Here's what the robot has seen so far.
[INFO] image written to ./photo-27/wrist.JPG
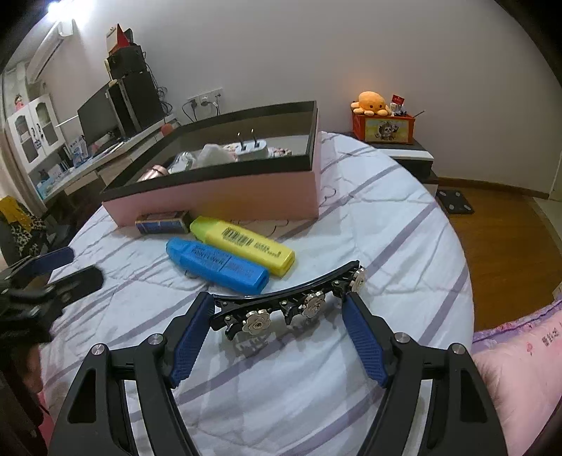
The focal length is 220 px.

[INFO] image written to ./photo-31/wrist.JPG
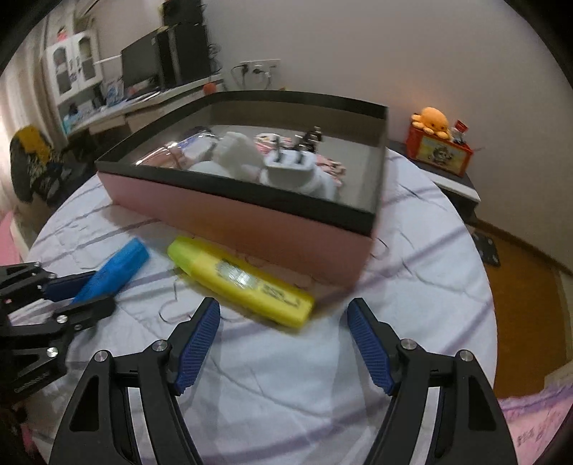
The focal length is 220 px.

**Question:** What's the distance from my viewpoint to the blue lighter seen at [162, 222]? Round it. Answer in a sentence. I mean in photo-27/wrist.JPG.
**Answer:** It's 21 cm away.

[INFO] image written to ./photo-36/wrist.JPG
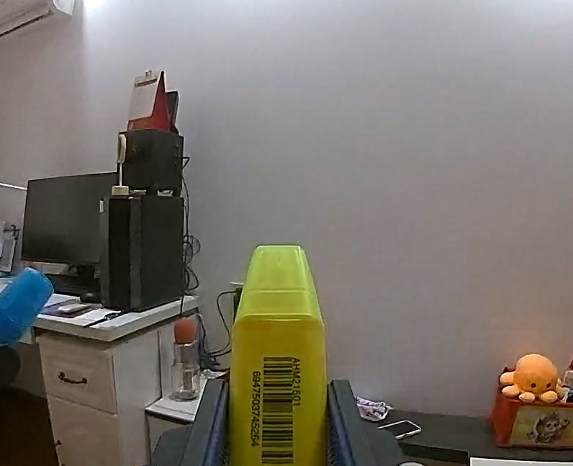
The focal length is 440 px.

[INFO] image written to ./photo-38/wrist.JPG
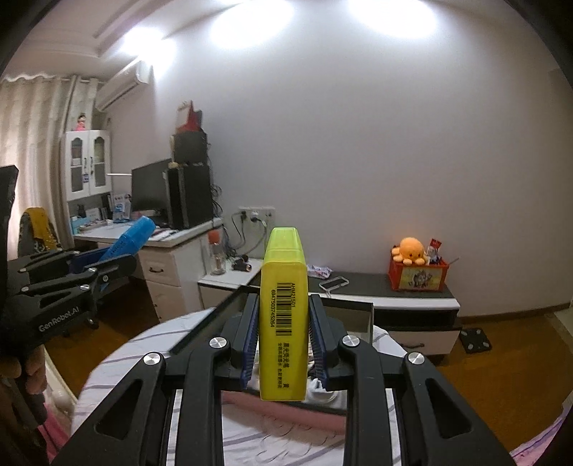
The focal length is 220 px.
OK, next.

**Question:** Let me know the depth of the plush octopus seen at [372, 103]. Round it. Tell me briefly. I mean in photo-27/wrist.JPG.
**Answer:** Roughly 84 cm.

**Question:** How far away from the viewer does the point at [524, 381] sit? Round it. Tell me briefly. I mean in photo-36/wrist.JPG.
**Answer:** 113 cm.

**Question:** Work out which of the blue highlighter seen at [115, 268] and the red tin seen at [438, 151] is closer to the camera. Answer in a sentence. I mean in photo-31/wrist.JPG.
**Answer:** The closer one is the blue highlighter.

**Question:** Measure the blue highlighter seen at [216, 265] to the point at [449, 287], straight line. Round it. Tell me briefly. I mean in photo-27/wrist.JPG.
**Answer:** Approximately 17 cm.

